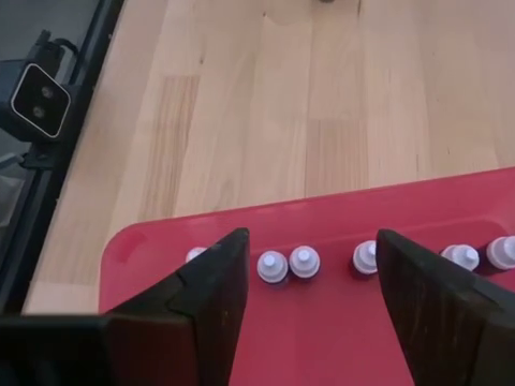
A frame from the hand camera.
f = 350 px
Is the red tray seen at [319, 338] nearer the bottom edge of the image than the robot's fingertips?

Yes.

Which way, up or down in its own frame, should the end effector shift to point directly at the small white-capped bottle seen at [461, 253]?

It's down in the gripper's frame.

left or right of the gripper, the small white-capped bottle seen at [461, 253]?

Right, judging by the image.

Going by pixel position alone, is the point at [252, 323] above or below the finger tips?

The point at [252, 323] appears below the finger tips in the photo.

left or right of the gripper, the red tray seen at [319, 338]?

Right, judging by the image.

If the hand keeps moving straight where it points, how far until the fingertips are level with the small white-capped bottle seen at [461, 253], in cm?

Approximately 6.9 centimetres.

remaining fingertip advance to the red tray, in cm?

Something like 7.5 centimetres.

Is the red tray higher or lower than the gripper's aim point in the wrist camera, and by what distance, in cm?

Looks like 10.5 centimetres down.

